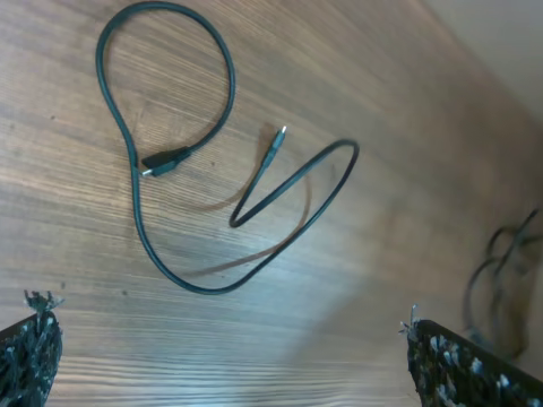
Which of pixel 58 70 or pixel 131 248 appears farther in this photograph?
pixel 131 248

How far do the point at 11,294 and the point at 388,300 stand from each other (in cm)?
46.5

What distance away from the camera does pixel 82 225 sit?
0.28 metres

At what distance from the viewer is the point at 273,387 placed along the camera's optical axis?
42.2 centimetres

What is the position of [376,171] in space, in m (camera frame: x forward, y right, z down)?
(0.495, 0.136, -0.042)

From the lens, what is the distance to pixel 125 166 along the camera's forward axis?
297 millimetres

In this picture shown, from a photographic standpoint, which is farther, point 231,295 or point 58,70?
point 231,295

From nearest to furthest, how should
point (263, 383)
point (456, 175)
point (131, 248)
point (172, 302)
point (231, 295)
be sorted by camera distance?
point (131, 248)
point (172, 302)
point (231, 295)
point (263, 383)
point (456, 175)

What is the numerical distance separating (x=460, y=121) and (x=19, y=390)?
2.189ft

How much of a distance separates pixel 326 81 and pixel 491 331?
63.5 cm

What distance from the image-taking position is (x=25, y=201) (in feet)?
0.84

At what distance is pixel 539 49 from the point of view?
0.57m

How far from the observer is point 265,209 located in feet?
1.28

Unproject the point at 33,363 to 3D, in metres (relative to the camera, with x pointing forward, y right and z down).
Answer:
(0.078, -0.054, 0.036)

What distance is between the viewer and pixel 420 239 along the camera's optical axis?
57.3cm

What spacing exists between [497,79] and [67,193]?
0.71 m

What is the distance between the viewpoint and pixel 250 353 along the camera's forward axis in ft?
1.30

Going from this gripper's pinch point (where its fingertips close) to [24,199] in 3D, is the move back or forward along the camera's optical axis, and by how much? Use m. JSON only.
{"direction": "forward", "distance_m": 0.160}

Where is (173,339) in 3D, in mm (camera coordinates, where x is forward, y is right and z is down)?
(339, -93, 129)

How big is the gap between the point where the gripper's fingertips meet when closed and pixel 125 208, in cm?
23.7

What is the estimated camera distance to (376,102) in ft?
1.58

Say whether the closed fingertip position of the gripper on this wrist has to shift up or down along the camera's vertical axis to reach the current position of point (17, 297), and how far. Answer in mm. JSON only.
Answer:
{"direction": "down", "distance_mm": 37}

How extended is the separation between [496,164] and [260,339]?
0.56 metres

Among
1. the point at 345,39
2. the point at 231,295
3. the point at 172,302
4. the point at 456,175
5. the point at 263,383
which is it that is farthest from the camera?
the point at 456,175

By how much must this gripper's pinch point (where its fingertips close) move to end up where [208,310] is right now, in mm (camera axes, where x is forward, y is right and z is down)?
(265, -54, 72)

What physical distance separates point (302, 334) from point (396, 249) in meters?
0.19

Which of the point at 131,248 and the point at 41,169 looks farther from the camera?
the point at 131,248
